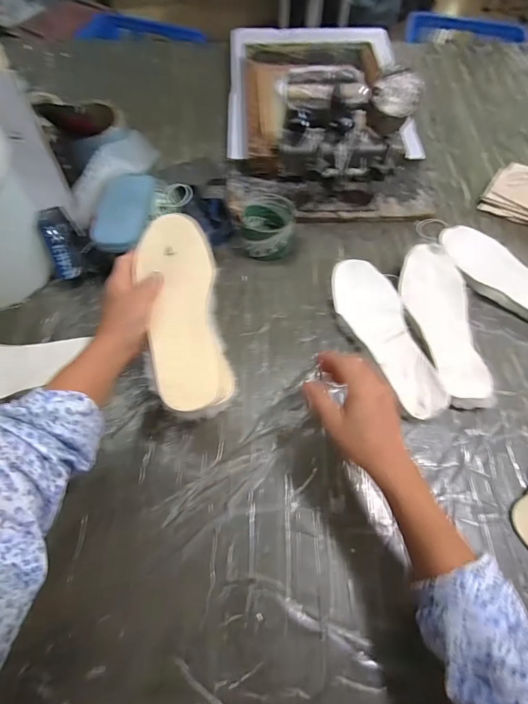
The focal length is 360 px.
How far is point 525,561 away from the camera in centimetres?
38.0

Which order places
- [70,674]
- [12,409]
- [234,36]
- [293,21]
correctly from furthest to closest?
[293,21]
[234,36]
[70,674]
[12,409]

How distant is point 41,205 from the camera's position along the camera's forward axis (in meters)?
0.525

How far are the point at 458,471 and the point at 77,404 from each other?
0.417 metres

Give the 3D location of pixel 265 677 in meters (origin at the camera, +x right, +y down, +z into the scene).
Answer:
(0.002, 0.301, 0.335)

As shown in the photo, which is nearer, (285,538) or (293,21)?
(285,538)

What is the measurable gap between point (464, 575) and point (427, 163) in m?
0.659

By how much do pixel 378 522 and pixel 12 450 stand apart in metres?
0.361

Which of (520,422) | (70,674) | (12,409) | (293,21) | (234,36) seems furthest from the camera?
(293,21)

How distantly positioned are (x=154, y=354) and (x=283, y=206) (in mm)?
321

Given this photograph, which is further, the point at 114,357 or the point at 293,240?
the point at 293,240

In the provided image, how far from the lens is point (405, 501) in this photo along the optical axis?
12.17 inches

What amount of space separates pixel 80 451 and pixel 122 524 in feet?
0.388

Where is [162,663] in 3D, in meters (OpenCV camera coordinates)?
(-0.094, 0.289, 0.337)

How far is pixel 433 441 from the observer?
0.440 metres

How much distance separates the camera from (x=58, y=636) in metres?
0.346

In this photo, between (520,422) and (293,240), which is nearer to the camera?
(520,422)

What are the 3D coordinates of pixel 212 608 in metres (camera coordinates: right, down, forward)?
(-0.052, 0.255, 0.360)

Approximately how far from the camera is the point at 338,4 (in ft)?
6.087

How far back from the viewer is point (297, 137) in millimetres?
575

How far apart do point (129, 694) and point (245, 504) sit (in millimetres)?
188

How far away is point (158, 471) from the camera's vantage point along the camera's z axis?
422 mm

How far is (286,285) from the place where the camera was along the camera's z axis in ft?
1.817
